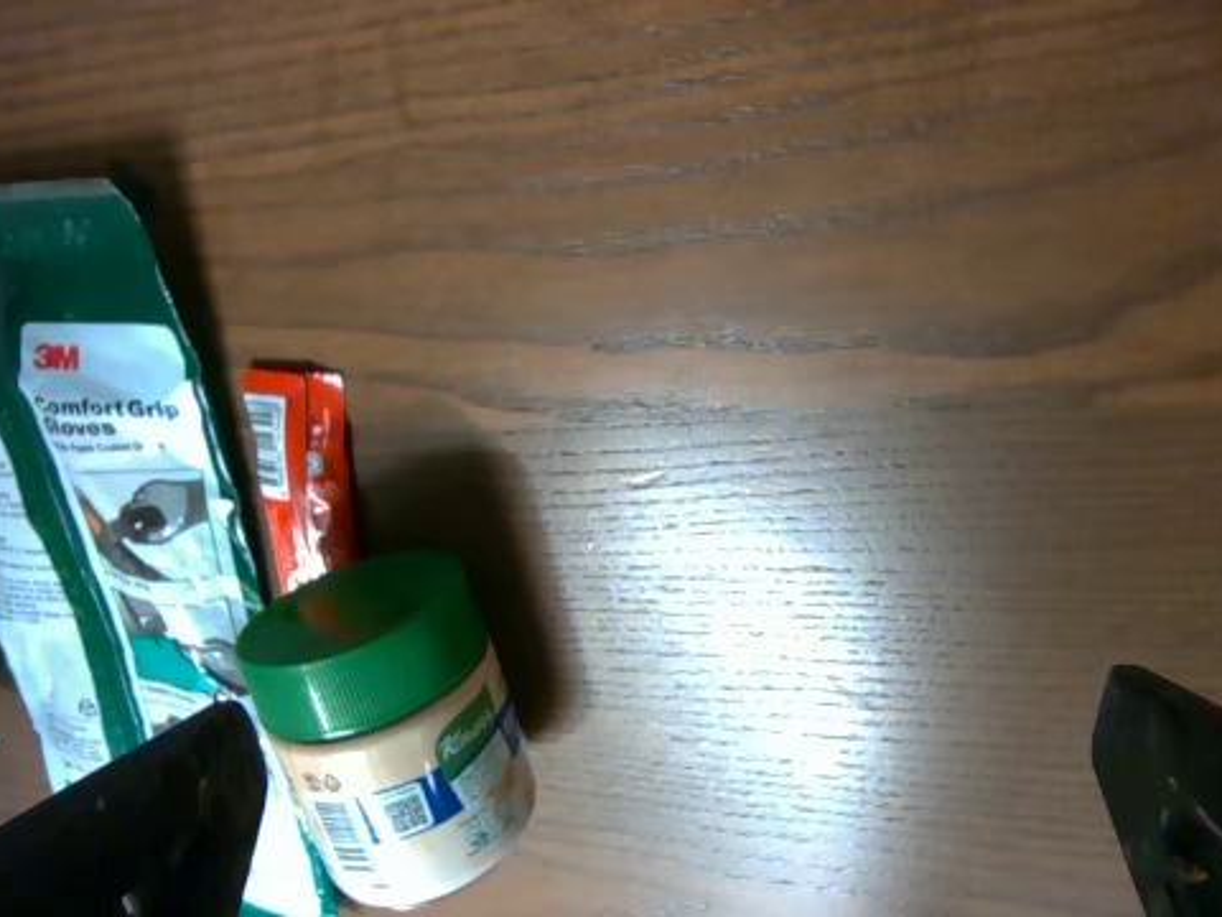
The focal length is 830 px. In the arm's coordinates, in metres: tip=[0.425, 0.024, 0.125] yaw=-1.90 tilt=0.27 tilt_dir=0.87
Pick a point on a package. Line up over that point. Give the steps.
Package: at (49, 370)
Spot straight below the gripper: (786, 427)
Gap right in the image ≈ -0.231 m
Gap up in the image ≈ 0.005 m
Image right, in the arm's axes = (cos(yaw), sin(yaw)) = (cos(-1.90), sin(-1.90)) = (-0.323, -0.946)
Image up, in the arm's axes = (-sin(yaw), cos(yaw)) = (0.946, -0.323)
Move = gap right × image right + gap up × image up = -0.231 × (-0.323, -0.946) + 0.005 × (0.946, -0.323) = (0.079, 0.217) m
New position = tip + move = (0.425, 0.024) + (0.079, 0.217) = (0.504, 0.241) m
Length of the move = √(0.079² + 0.217²) = 0.231 m
Lined up before the move (within 0.02 m)? 0.231 ≥ 0.02, so no
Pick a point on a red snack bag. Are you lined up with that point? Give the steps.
Red snack bag: at (294, 396)
Spot straight below the gripper: (786, 427)
Gap right in the image ≈ -0.150 m
Gap up in the image ≈ -0.001 m
Image right, in the arm's axes = (cos(yaw), sin(yaw)) = (cos(-1.90), sin(-1.90)) = (-0.323, -0.946)
Image up, in the arm's axes = (-sin(yaw), cos(yaw)) = (0.946, -0.323)
Move = gap right × image right + gap up × image up = -0.150 × (-0.323, -0.946) + (-0.001) × (0.946, -0.323) = (0.048, 0.142) m
New position = tip + move = (0.425, 0.024) + (0.048, 0.142) = (0.473, 0.166) m
Length of the move = √(0.048² + 0.142²) = 0.150 m
Lined up (within 0.02 m)? 0.150 ≥ 0.02, so no
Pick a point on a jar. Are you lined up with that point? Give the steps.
Jar: at (367, 653)
Spot straight below the gripper: (786, 427)
Gap right in the image ≈ -0.098 m
Gap up in the image ≈ -0.053 m
Image right, in the arm's axes = (cos(yaw), sin(yaw)) = (cos(-1.90), sin(-1.90)) = (-0.323, -0.946)
Image up, in the arm's axes = (-sin(yaw), cos(yaw)) = (0.946, -0.323)
Move = gap right × image right + gap up × image up = -0.098 × (-0.323, -0.946) + (-0.053) × (0.946, -0.323) = (-0.018, 0.110) m
New position = tip + move = (0.425, 0.024) + (-0.018, 0.110) = (0.407, 0.134) m
Length of the move = √((-0.018)² + 0.110²) = 0.111 m
Lined up (within 0.02 m)? 0.111 ≥ 0.02, so no
